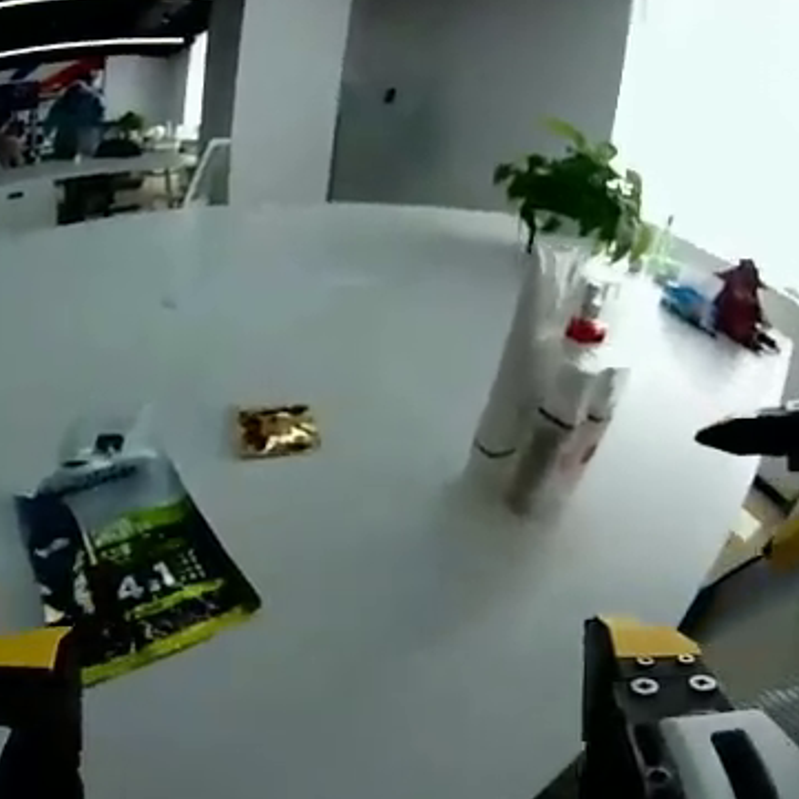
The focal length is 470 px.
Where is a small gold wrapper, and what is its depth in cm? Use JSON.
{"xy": [275, 428], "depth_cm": 36.7}
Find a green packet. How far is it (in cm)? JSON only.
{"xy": [131, 554], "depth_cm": 25.2}
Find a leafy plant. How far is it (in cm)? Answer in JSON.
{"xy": [580, 191], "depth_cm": 83.8}
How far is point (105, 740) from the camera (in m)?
0.161
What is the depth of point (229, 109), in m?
2.369
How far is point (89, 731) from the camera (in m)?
0.163
